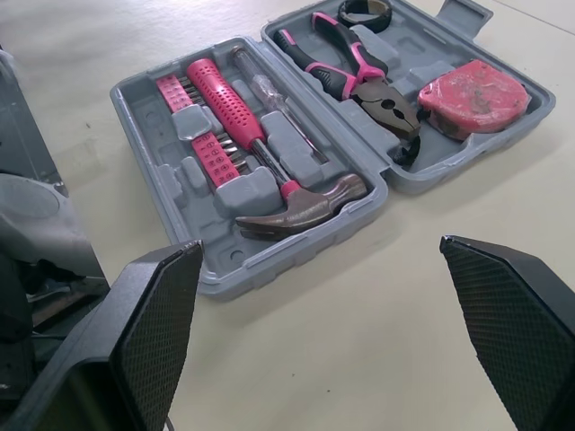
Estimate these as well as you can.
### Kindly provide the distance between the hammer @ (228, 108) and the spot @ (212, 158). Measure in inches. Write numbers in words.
two inches

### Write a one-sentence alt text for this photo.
An open grey tool case with pink-accented hand tools lies on a pale surface in front of a dark gripper.

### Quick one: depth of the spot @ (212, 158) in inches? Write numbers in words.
nine inches

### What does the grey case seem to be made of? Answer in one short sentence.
It seems to be made of molded plastic.

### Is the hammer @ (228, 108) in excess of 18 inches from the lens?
no

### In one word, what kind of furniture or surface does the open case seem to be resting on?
Table

